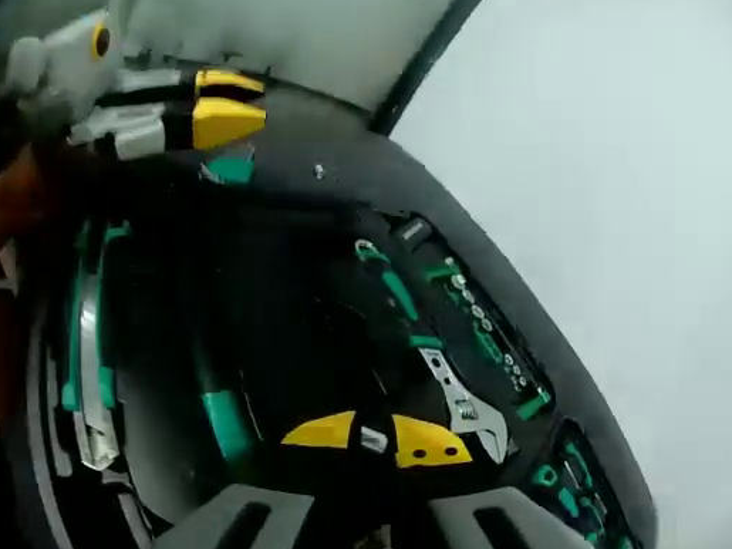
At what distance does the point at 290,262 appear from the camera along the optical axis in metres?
0.19

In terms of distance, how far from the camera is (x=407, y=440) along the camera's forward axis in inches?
3.37

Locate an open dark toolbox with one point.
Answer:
[572, 414]

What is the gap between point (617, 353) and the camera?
378 mm

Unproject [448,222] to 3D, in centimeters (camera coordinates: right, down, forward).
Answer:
(14.4, -9.1, 50.8)

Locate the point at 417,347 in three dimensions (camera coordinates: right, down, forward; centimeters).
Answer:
(3.4, 4.9, 19.6)

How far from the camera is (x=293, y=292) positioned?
0.18m

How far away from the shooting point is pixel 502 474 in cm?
14.8

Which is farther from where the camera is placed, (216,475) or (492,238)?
(492,238)

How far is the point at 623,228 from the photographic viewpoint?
374 mm

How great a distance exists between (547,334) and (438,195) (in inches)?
13.76

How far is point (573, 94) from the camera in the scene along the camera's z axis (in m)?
0.41

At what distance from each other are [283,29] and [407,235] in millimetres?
604

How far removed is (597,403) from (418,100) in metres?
0.81

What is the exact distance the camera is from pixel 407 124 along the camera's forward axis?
75.7 cm

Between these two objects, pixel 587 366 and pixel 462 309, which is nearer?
pixel 462 309

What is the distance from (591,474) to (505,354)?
0.17 metres

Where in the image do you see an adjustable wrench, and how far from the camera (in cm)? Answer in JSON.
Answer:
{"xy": [474, 414], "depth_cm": 17.5}

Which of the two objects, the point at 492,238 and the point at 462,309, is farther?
the point at 492,238
